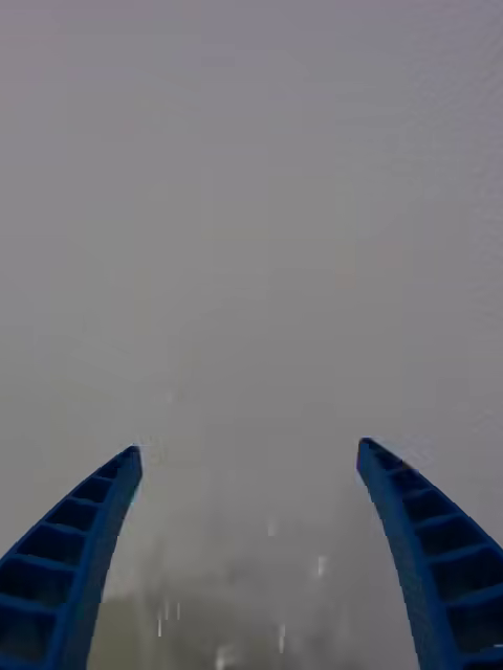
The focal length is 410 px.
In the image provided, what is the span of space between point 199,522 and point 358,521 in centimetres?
9.9

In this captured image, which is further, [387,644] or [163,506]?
[163,506]

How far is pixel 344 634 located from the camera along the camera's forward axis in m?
0.229

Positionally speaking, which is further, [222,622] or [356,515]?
[222,622]

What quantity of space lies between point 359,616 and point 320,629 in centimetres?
2.6

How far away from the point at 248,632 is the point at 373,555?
94 mm

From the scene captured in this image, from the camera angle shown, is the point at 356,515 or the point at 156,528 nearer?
the point at 356,515

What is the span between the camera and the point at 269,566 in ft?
0.795

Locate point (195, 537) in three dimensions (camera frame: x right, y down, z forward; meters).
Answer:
(-0.033, 0.127, 0.261)

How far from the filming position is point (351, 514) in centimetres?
22.7

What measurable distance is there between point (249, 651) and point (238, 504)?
3.55 inches

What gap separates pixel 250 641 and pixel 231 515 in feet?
0.252

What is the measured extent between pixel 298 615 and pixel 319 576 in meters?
0.031

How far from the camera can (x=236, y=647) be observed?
0.811 ft

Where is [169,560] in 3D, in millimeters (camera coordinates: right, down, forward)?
(-51, 144, 265)

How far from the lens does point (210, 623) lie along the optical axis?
0.252 metres

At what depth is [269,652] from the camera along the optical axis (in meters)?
0.242

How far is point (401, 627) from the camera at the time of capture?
8.73 inches

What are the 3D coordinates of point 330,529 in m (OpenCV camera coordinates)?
(0.047, 0.107, 0.229)

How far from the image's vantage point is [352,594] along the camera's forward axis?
0.746 ft

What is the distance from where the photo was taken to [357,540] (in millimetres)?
226
